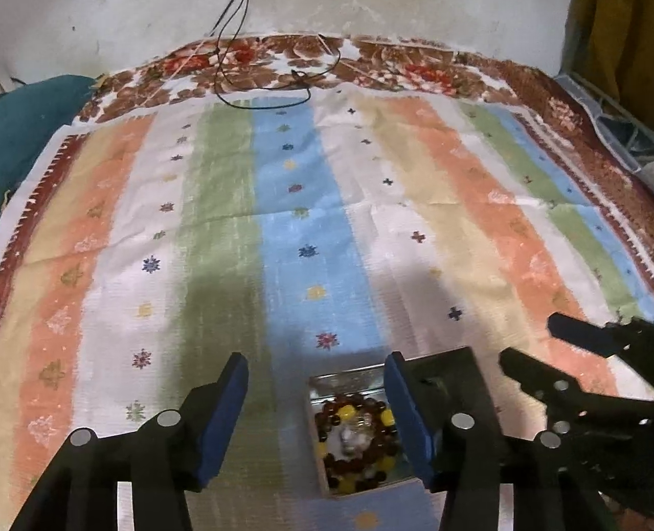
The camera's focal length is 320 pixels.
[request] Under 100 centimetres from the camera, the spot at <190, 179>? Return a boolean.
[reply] true
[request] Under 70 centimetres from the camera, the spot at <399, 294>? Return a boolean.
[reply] true
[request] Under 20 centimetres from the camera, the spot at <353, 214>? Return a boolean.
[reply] false
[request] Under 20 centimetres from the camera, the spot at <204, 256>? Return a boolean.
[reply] false
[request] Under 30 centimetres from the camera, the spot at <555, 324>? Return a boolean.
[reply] true
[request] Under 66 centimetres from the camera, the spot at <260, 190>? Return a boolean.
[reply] true
